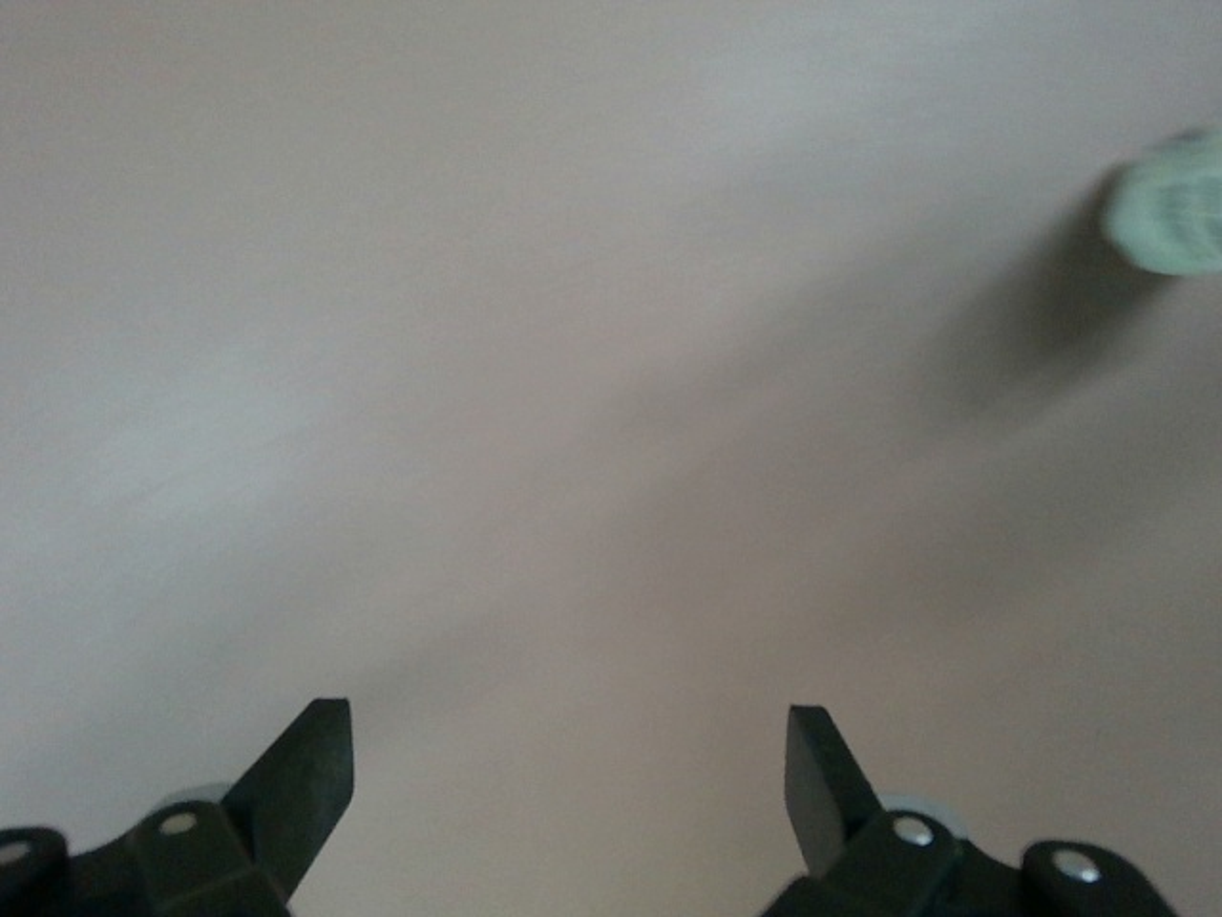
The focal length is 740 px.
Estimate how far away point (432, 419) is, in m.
0.402
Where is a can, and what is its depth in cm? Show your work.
Pixel: (1169, 201)
Edges: (1160, 142), (1160, 274)
Span in pixels = 274 - 142 = 132 px
True span ~ 7.2 cm
Distance = focal length * true span / span in pixels = 740 * 7.2 / 132 = 40.4 cm
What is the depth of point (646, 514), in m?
0.425
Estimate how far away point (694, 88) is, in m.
0.379
